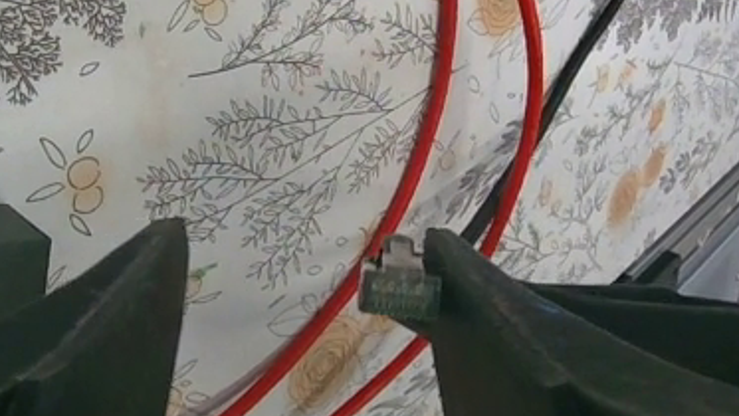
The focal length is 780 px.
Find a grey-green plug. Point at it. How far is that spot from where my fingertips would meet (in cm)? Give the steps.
Where the fingertips would meet: pixel (302, 242), depth ≈ 14.9 cm
Grey-green plug: pixel (399, 278), depth ≈ 12.1 cm
Ahead = object depth − fingertip depth = 12.1 − 14.9 = -2.8 cm
Right of the fingertips ≈ 1.5 cm
Down from the fingertips ≈ 0.2 cm
Distance = √(ahead² + right² + down²) = √((-2.8)² + 1.5² + 0.2²) = 3.2 cm
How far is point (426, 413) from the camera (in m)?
0.384
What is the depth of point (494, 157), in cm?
35.6
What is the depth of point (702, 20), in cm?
48.9
